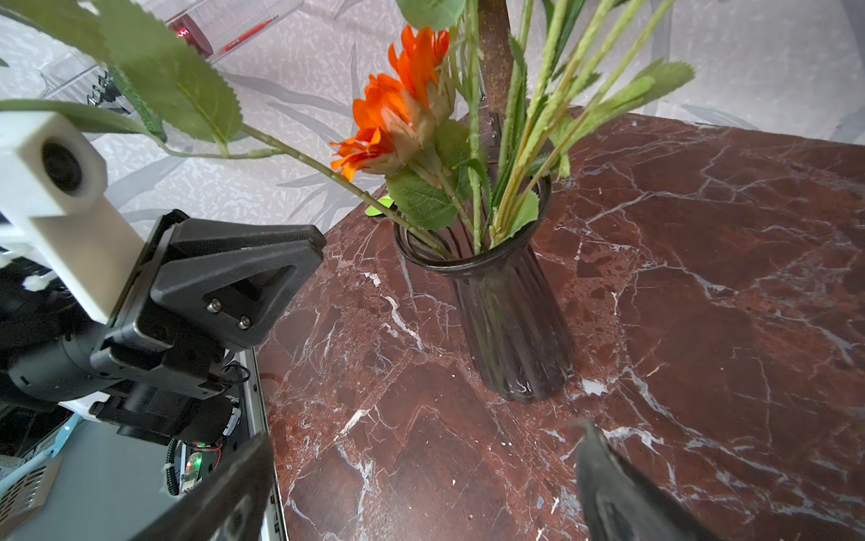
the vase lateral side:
right
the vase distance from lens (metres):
0.22
